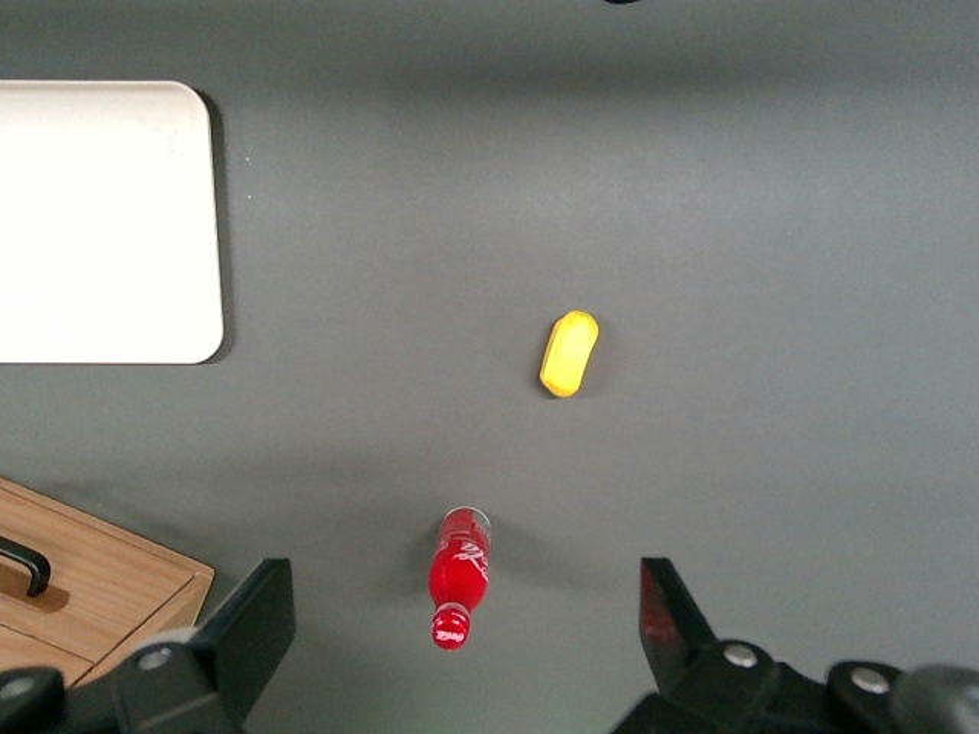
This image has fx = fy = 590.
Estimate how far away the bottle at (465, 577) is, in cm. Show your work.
True size ~ 4.9 cm
Edges: (430, 576), (487, 579)
Apparent size = sqrt((487 - 430)**2 + (579 - 576)**2) = 57 px
Distance = focal length * true size / apparent size = 590 * 4.9 / 57 = 50.7 cm
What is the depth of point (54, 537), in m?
0.57
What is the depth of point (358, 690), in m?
0.65
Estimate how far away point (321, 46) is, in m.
0.55
